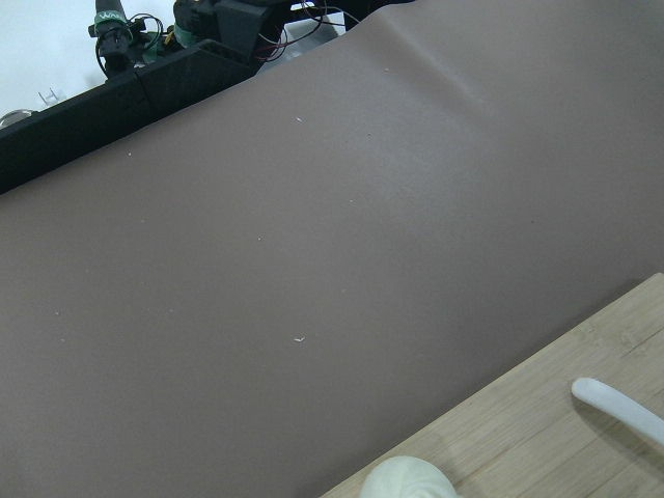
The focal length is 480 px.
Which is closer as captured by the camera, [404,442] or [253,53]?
[404,442]

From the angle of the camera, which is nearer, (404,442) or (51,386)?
(404,442)

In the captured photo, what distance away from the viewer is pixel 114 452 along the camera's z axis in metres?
0.328

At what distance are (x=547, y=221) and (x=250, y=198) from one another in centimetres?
25.6

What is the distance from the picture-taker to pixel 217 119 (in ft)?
1.535

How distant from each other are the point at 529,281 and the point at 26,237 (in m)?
0.419

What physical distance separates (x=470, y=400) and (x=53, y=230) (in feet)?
1.189

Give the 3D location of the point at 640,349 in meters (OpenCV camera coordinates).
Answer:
(0.219, 0.069, 0.342)

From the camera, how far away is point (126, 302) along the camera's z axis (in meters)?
0.380

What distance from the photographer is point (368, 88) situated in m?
0.486

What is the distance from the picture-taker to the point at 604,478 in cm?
30.3

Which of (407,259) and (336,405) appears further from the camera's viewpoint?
(407,259)

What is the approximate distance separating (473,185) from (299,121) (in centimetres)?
17.5

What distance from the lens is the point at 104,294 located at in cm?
38.3

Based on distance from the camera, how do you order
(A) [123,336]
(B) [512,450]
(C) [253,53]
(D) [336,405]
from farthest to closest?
(C) [253,53] > (A) [123,336] > (D) [336,405] > (B) [512,450]

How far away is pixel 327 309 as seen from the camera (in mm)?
375

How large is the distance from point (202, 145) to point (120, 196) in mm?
87

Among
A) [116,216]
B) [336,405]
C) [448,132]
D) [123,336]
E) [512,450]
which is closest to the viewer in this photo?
[512,450]

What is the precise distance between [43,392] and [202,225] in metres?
0.171

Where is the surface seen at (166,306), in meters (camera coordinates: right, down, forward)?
(-0.130, 0.043, 0.378)

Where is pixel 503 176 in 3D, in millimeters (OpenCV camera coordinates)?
(153, -67, 432)

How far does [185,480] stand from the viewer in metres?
0.319

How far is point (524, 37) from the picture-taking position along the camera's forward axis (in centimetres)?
51.8
